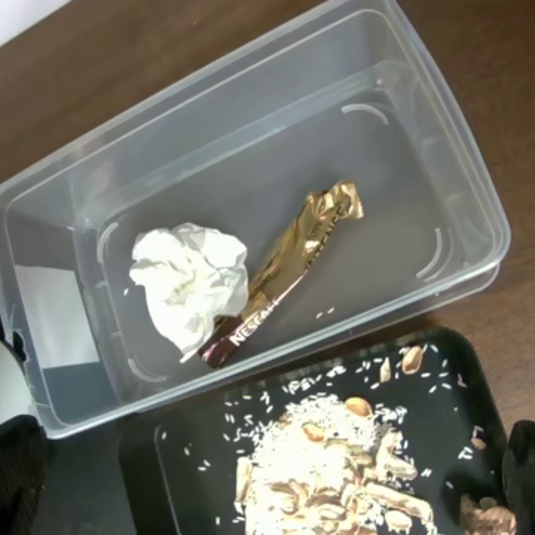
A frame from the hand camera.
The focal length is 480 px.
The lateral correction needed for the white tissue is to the left.
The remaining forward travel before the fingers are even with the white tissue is 25.0 cm.
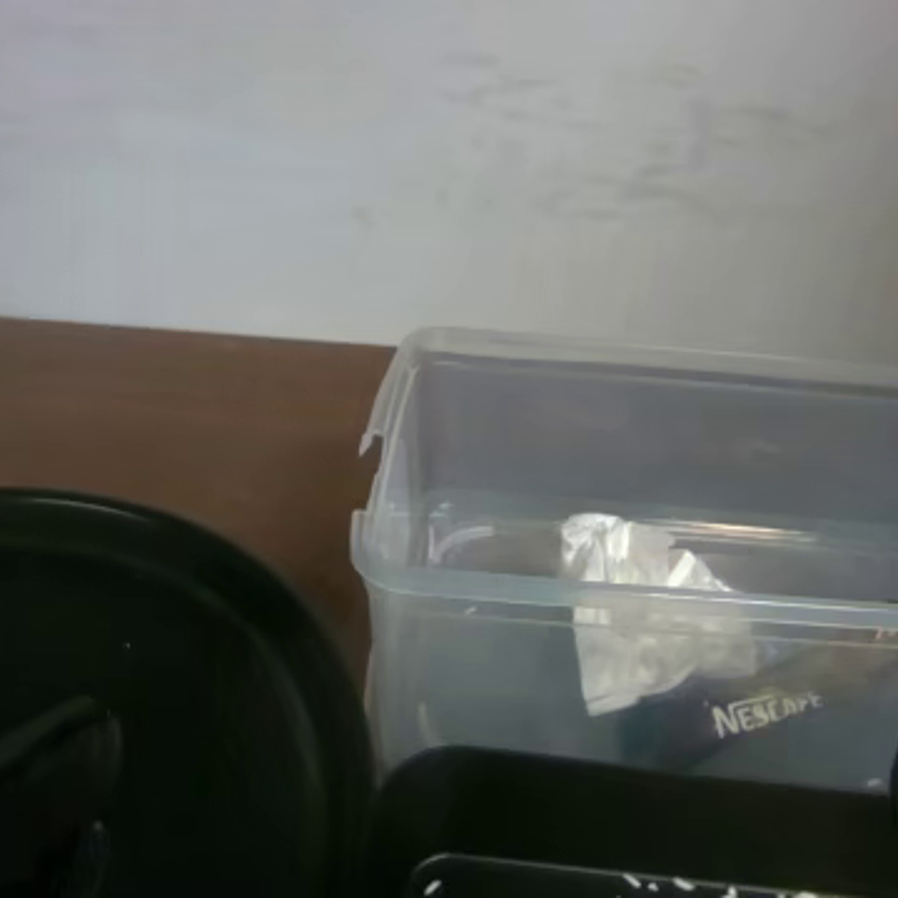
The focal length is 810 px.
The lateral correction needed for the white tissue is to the right.
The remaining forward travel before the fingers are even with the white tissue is 11.8 cm.
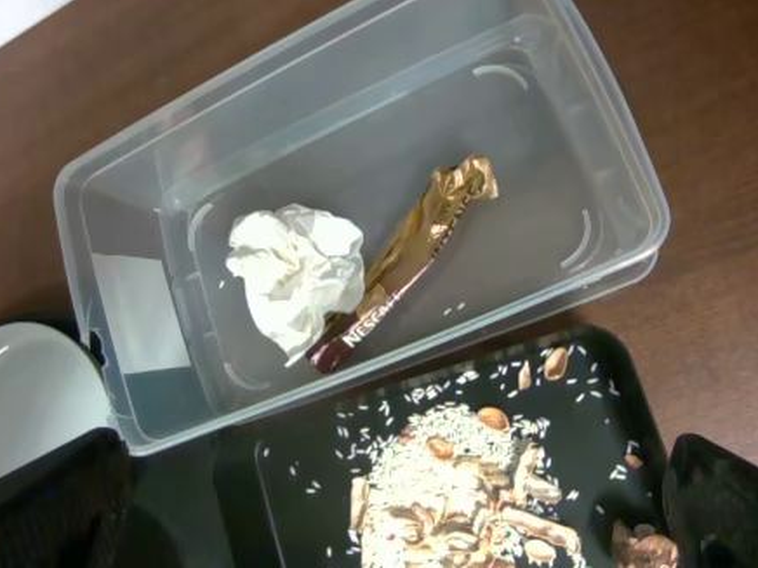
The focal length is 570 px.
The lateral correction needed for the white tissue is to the left.
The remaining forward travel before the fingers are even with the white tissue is 24.9 cm.
